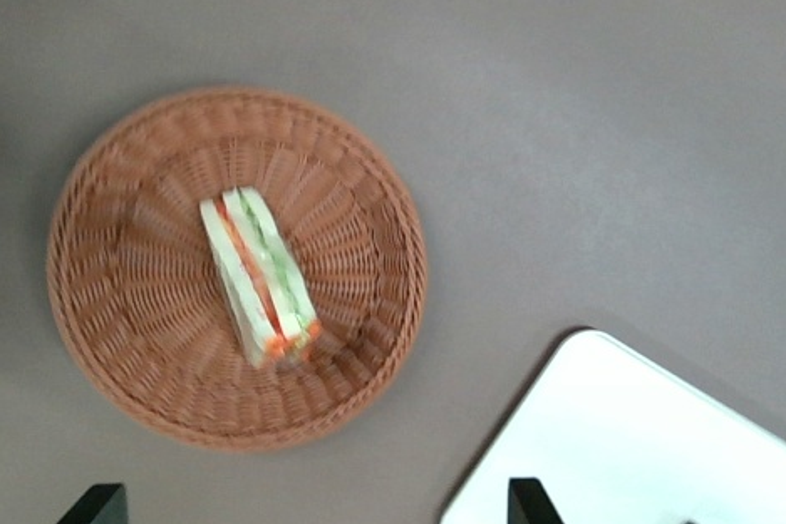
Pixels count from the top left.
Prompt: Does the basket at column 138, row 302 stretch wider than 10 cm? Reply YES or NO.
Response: YES.

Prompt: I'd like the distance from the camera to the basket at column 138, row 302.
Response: 54.7 cm.

